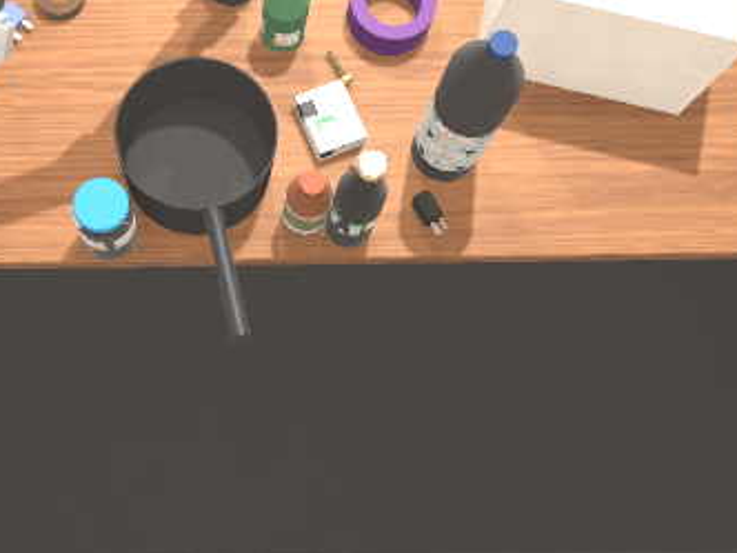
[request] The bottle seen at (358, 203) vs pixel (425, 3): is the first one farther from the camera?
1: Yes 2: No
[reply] 2
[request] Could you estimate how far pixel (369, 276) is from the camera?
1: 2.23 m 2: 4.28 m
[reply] 1
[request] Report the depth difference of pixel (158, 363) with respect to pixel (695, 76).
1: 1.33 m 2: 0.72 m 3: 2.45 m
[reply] 2
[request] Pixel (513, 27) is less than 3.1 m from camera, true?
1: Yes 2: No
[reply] 1
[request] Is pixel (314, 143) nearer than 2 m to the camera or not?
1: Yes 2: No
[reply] 1
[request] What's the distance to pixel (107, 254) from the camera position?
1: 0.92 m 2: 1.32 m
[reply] 2
